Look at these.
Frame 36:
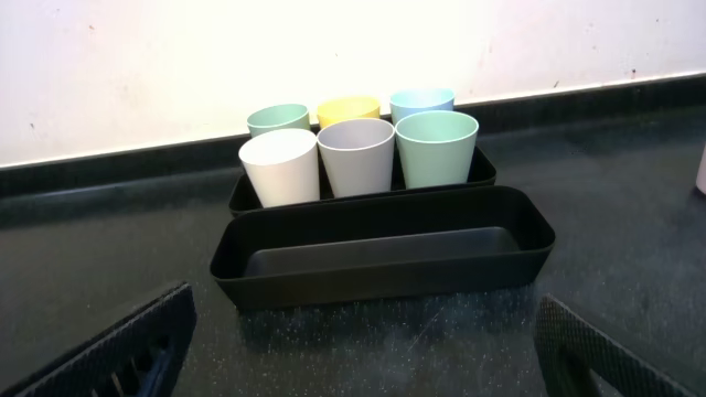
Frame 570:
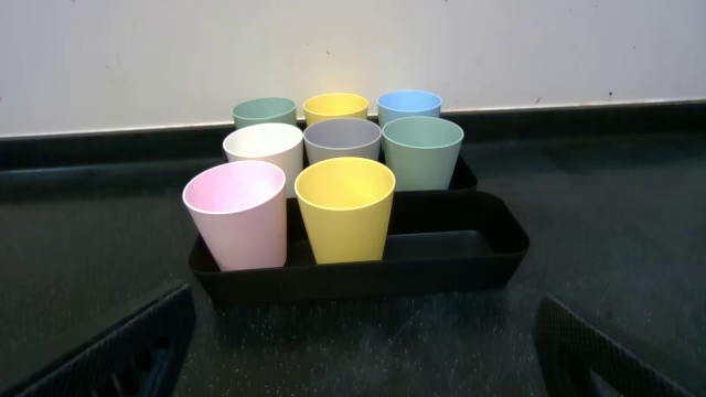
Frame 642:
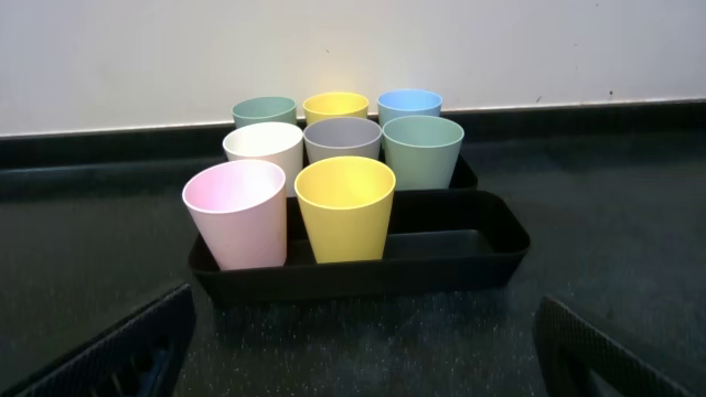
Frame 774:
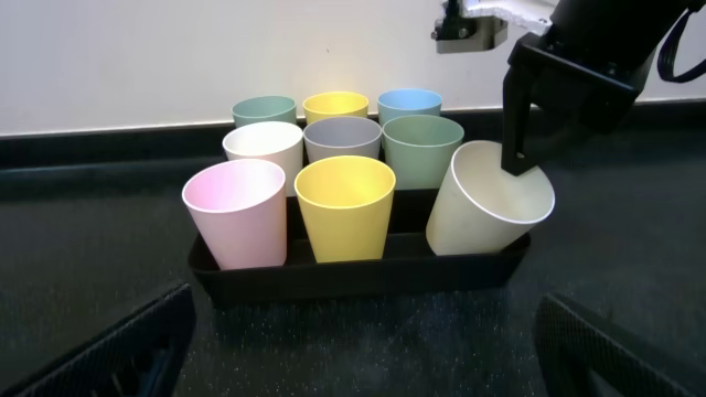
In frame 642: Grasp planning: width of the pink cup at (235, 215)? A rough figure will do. Approximately 68 mm.
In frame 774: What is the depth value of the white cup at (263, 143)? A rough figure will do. Somewhere near 361 mm.
